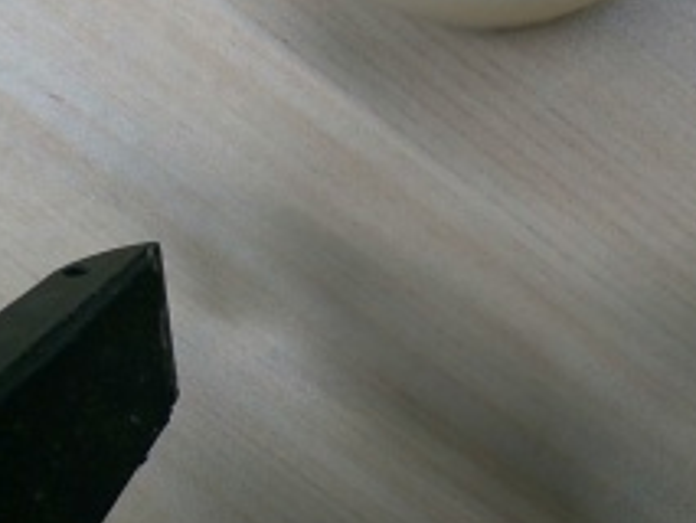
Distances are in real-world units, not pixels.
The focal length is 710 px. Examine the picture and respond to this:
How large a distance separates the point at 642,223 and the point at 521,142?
0.025 m

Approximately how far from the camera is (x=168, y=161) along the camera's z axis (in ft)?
0.396

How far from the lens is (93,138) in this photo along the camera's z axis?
4.78 inches

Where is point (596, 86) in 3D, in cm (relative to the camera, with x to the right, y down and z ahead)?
(4.0, -2.8, 10.9)

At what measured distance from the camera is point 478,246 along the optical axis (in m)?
0.117

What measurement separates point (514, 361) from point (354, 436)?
0.103 feet

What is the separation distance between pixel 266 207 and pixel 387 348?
0.031 metres

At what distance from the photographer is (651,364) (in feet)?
0.388

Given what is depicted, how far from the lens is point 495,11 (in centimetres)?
7.8

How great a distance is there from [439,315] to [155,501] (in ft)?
0.205

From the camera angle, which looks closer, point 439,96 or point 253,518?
point 439,96

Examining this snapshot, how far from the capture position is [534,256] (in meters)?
0.116

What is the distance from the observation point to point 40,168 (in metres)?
0.124

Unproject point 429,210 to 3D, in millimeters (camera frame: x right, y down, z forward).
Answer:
(14, -8, 117)

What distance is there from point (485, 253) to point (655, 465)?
0.050 meters

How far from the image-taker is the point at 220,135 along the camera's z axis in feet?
0.389

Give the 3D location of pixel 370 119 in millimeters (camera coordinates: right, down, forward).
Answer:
(4, -23, 115)

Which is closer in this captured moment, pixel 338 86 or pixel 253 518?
pixel 338 86

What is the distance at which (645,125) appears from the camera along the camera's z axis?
10.9 cm
